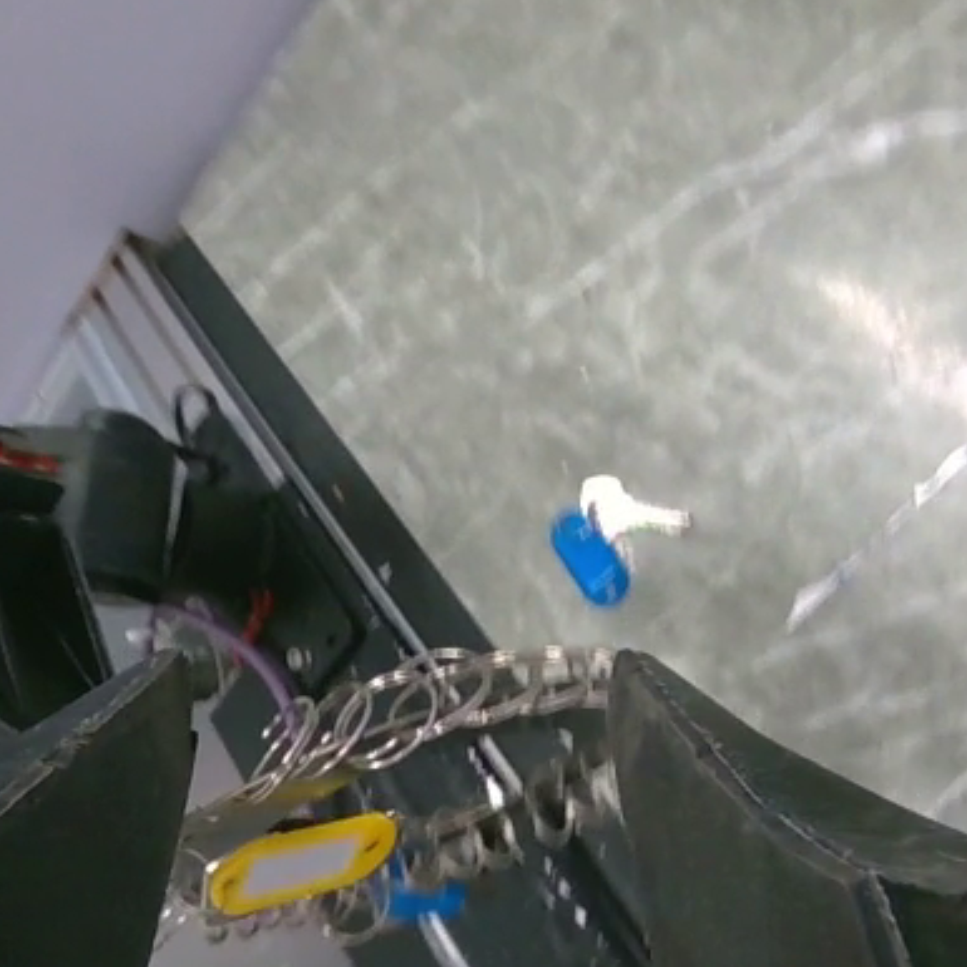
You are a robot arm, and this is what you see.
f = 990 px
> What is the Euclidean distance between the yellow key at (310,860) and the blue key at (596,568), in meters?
About 0.238 meters
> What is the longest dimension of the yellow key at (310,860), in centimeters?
About 4.3 centimeters
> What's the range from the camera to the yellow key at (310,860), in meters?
About 0.218 meters
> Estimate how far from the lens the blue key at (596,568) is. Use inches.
About 16.8 inches
